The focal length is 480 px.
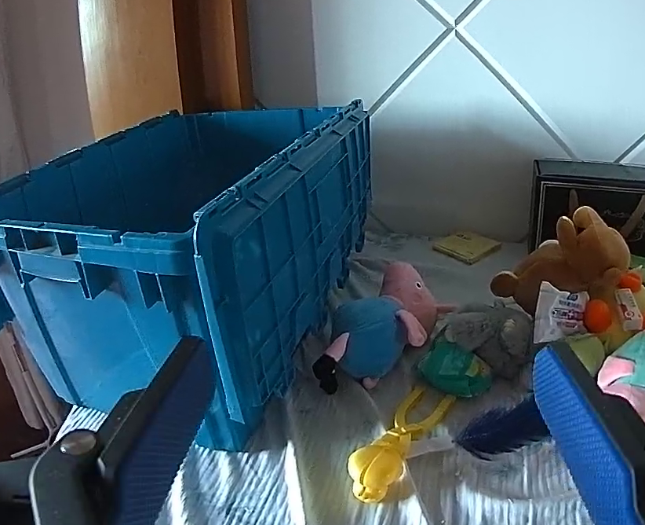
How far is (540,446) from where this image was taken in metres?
0.49

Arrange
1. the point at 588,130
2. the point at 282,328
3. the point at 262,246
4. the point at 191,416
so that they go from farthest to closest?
the point at 588,130 → the point at 282,328 → the point at 262,246 → the point at 191,416

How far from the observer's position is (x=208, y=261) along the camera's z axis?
0.37 meters

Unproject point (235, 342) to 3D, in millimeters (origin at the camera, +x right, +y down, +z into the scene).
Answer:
(-77, 70, 415)

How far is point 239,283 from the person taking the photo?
40.8 cm

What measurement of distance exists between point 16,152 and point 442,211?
56.58 inches

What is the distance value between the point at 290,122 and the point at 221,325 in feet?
1.92

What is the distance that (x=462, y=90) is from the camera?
88.9 centimetres

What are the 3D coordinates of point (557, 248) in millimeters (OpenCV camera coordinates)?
(325, -14, 615)

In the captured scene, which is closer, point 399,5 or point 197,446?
point 197,446

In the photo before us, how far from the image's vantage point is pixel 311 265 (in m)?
0.57

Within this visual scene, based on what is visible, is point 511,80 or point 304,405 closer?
point 304,405

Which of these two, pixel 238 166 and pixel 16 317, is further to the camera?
pixel 238 166

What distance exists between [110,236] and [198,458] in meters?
0.30

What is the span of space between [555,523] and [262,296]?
14.66 inches

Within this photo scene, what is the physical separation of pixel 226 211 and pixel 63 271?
7.43 inches

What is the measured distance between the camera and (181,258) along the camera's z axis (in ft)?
1.21

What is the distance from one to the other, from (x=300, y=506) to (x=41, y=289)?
365mm

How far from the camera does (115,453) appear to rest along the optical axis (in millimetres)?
84

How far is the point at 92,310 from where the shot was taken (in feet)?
1.53

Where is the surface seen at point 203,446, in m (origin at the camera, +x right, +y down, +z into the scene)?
(-0.147, 0.223, 0.545)

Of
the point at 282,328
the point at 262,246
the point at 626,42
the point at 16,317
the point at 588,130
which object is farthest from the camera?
the point at 588,130

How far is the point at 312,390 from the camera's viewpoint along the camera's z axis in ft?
2.06
